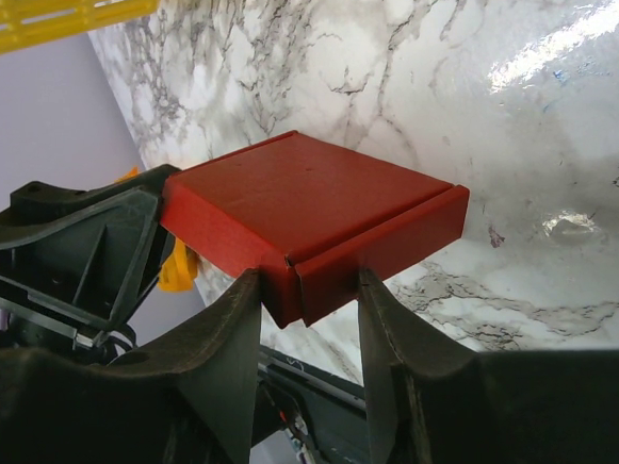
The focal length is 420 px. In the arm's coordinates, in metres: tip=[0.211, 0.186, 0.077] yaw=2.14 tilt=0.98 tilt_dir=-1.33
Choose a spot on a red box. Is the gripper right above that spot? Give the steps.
Red box: at (307, 211)
Going straight down, the gripper lands at: (443, 216)
Offset right in the image ~ -0.020 m
Offset up in the image ~ 0.015 m
Image right, in the arm's axes = (cos(yaw), sin(yaw)) = (cos(2.14), sin(2.14)) = (-0.539, 0.842)
Image up, in the arm's axes = (-sin(yaw), cos(yaw)) = (-0.842, -0.539)
Move = offset right * image right + offset up * image up = -0.020 * (-0.539, 0.842) + 0.015 * (-0.842, -0.539) = (-0.002, -0.025) m
Target = tip + move = (0.211, 0.186) + (-0.002, -0.025) = (0.209, 0.161) m
Length of the move = sqrt((-0.002)**2 + (-0.025)**2) = 0.025 m
Lined up (within 0.02 m)? 0.025 >= 0.02, so no
